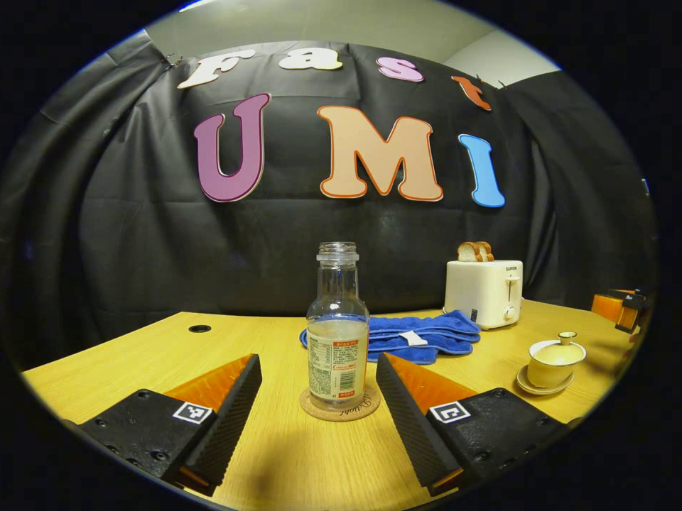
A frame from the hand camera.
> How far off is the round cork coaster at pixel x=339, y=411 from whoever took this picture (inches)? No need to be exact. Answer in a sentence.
From the viewpoint of this photo, the round cork coaster at pixel x=339, y=411 is 7 in away.
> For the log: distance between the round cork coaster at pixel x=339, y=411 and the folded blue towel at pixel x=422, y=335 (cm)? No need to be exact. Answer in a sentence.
The vector from the round cork coaster at pixel x=339, y=411 to the folded blue towel at pixel x=422, y=335 has a length of 22 cm.
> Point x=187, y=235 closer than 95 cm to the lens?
yes
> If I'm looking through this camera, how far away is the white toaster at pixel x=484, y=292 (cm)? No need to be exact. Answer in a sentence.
Looking through the camera, the white toaster at pixel x=484, y=292 is about 41 cm away.
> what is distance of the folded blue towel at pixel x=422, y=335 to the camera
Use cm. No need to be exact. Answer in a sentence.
The folded blue towel at pixel x=422, y=335 is at a depth of 35 cm.
